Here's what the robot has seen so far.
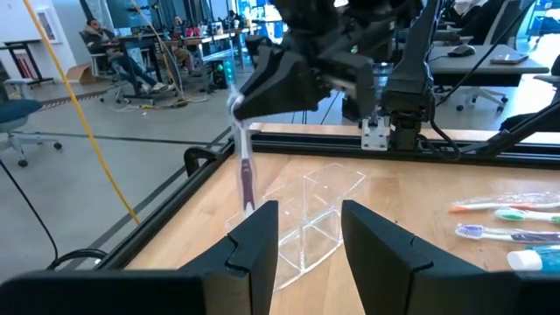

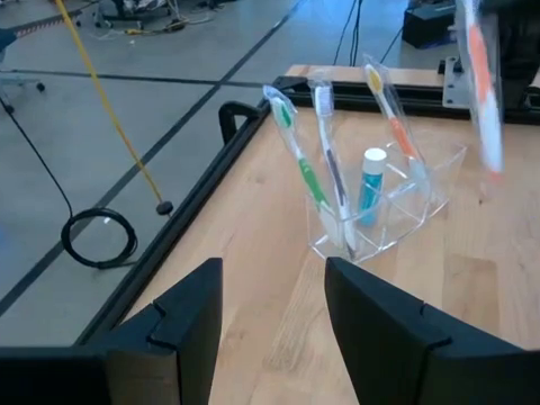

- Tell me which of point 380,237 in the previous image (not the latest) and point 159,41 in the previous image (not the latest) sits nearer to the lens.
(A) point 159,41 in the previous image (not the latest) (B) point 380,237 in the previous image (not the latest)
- (B)
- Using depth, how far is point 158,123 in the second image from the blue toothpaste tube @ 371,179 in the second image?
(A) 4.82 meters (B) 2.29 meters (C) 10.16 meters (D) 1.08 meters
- (B)
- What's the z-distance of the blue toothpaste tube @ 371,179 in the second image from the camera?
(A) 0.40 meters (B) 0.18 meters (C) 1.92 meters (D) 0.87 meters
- (A)
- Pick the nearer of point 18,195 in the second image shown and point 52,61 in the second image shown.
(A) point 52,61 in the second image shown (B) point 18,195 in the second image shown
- (B)
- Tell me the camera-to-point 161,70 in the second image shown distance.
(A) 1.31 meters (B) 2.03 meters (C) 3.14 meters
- (C)
